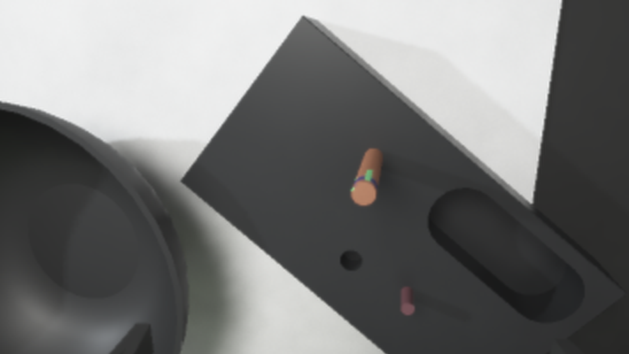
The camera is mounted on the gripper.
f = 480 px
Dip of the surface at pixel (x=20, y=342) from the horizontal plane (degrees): 49
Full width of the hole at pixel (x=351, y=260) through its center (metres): 0.010
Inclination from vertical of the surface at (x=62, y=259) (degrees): 90
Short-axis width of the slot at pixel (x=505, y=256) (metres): 0.027
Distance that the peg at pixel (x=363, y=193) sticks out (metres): 0.050
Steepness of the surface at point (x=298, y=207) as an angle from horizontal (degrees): 0
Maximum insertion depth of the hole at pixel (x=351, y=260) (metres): 0.011
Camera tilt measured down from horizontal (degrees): 72
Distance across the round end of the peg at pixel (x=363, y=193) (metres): 0.007
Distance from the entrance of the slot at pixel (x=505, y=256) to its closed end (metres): 0.023
